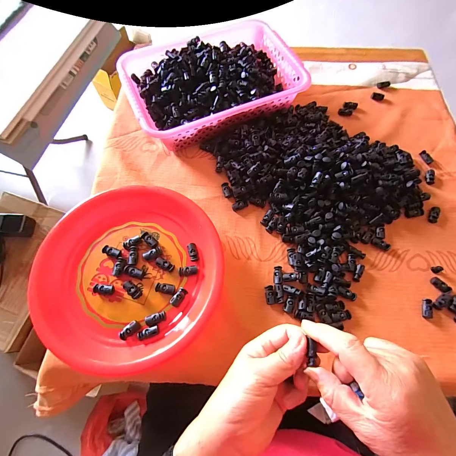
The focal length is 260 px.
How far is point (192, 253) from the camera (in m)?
0.382
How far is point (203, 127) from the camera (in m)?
0.456
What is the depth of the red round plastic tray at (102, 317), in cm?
37.4
